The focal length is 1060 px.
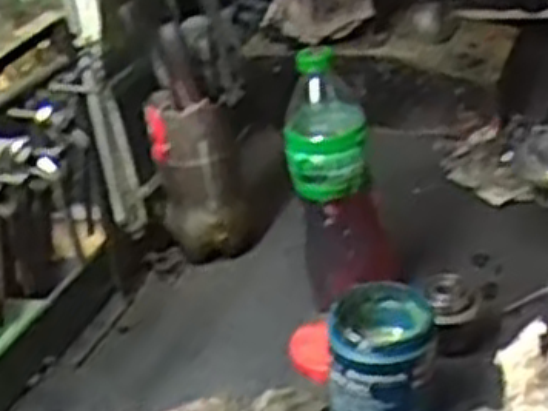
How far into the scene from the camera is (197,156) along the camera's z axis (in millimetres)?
1148

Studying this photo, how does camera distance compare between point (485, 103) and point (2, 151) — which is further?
point (485, 103)

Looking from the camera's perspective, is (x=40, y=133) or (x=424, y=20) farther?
(x=424, y=20)

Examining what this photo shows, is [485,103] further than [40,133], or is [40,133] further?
[485,103]

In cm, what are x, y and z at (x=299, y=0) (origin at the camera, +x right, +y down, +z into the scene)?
(3.5, -28.0, 143.8)

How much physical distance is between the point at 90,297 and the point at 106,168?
0.459ft

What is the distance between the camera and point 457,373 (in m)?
0.961

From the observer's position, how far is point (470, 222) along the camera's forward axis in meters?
1.222

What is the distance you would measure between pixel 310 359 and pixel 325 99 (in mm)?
247

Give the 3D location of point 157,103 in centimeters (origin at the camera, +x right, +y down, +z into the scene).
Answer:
(-13.0, -11.4, 119.1)

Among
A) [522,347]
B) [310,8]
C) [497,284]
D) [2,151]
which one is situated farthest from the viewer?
[310,8]

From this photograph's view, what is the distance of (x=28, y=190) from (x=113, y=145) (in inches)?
12.47

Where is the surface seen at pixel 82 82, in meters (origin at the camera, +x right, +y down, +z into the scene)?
(-0.193, -0.124, 1.075)

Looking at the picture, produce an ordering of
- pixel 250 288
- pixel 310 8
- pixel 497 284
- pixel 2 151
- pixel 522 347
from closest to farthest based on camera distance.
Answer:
1. pixel 2 151
2. pixel 522 347
3. pixel 497 284
4. pixel 250 288
5. pixel 310 8

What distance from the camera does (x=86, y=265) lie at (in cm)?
112.2

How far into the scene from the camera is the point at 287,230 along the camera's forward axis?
46.52 inches

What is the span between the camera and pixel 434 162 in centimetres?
132.9

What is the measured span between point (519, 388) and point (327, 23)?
2.162ft

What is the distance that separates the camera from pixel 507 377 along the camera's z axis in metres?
0.959

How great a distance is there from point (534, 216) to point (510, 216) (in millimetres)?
38

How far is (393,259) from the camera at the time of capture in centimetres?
107.5

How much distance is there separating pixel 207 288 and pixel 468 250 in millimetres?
296

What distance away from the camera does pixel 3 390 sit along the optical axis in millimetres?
1035
